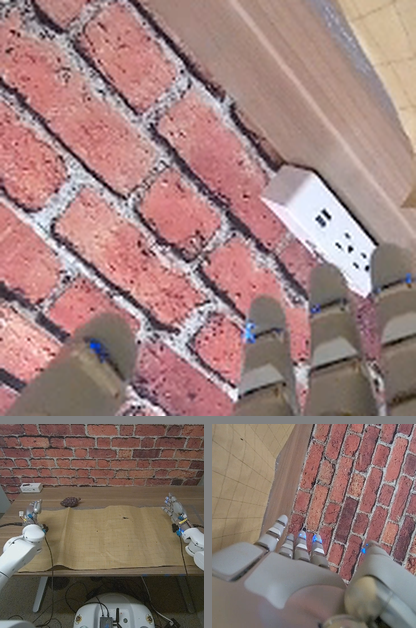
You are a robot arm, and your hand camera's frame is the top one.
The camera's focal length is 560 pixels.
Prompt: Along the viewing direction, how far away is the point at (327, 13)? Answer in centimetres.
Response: That's 31.1 centimetres.

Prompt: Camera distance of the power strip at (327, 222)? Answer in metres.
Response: Roughly 0.547 metres.

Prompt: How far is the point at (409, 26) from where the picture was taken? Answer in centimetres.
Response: It's 25.2 centimetres away.

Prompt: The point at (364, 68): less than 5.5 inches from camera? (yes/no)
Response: no

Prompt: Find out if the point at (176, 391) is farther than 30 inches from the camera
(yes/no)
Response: no

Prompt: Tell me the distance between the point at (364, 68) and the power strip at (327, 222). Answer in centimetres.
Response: That's roughly 24.2 centimetres.

